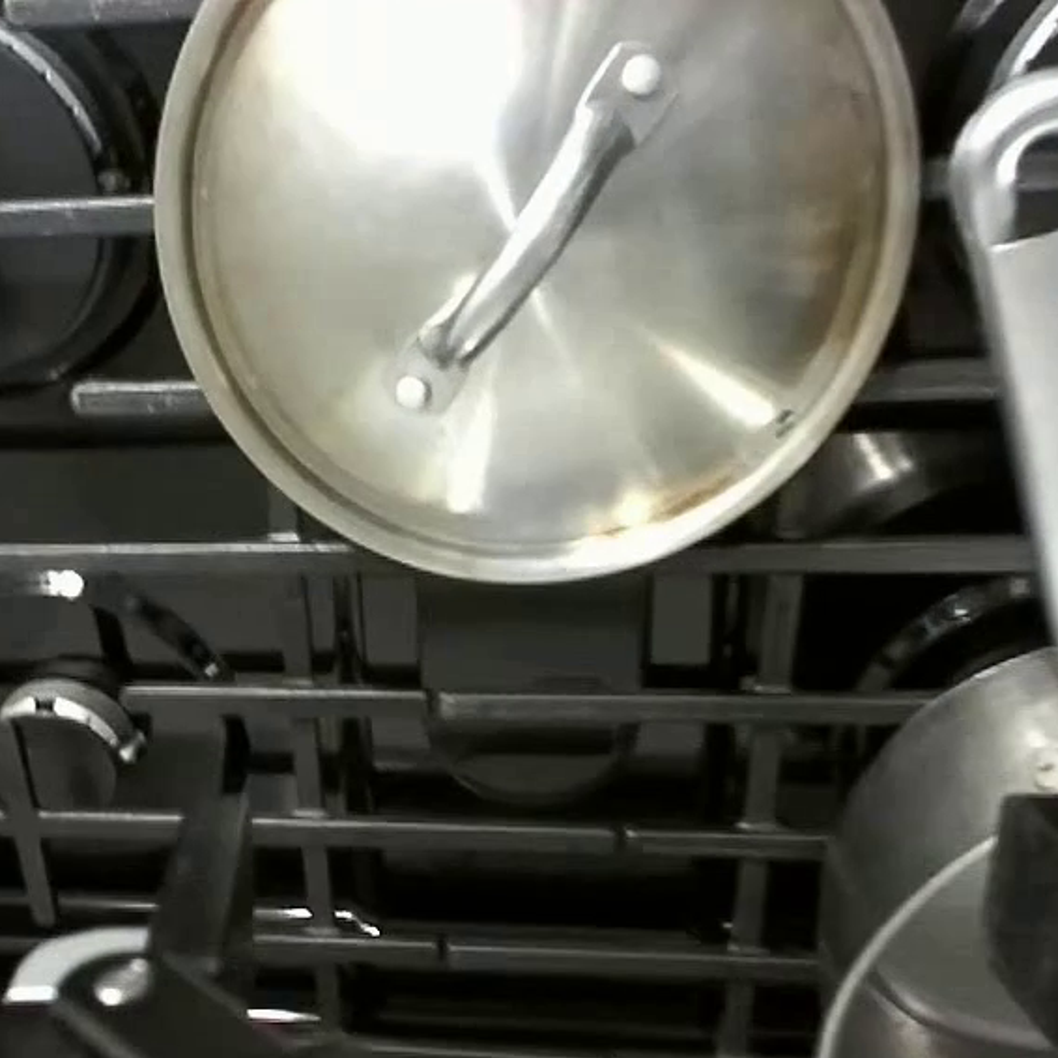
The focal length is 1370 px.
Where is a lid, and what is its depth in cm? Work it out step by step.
Pixel: (658, 354)
Endpoints: (167, 292), (901, 292)
Size in the image = 901 - 167 = 734 px
Real size: about 19.1 cm
Depth = focal length * real size / size in the image = 1370 * 19.1 / 734 = 35.6 cm
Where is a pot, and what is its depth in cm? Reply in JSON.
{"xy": [954, 784], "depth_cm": 34.2}
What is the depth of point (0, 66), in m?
0.38
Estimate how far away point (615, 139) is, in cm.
34.1
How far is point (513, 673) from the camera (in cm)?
43.8
